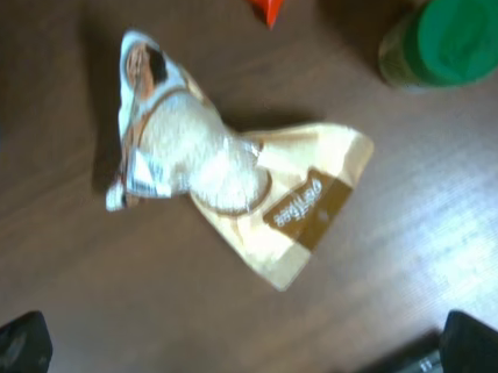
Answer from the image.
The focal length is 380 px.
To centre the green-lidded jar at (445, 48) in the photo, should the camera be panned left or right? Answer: right
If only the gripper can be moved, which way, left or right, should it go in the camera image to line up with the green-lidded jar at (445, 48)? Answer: right
